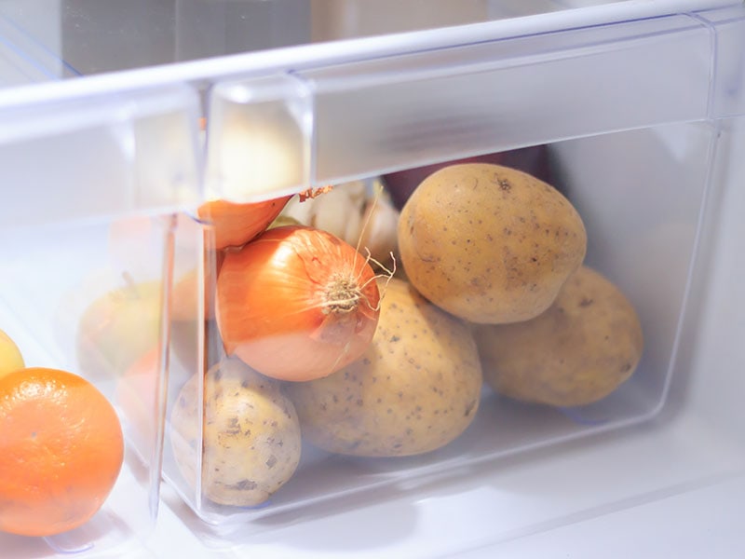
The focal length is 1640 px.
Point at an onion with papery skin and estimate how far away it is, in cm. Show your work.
Pixel: (296, 304)
Endpoints: (218, 300), (378, 306)
Size in the image = √((378 − 218)² + (306 − 300)²) = 160 px
True size ≈ 7.3 cm
Distance from the camera = focal length × true size ÷ size in the image = 1640 × 7.3 ÷ 160 = 74.8 cm
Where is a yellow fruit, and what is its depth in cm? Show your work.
Pixel: (118, 329)
Endpoints: (83, 373), (158, 281)
Size in the image = √((158 − 83)² + (373 − 281)²) = 119 px
True size ≈ 5.4 cm
Distance from the camera = focal length × true size ÷ size in the image = 1640 × 5.4 ÷ 119 = 74.4 cm
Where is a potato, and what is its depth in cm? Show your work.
Pixel: (397, 385)
Endpoints: (317, 444), (469, 331)
Size in the image = √((469 − 317)² + (444 − 331)²) = 189 px
True size ≈ 9.2 cm
Distance from the camera = focal length × true size ÷ size in the image = 1640 × 9.2 ÷ 189 = 79.8 cm
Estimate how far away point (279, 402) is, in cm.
76.8
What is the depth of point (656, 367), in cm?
90.5
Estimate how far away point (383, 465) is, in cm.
83.5
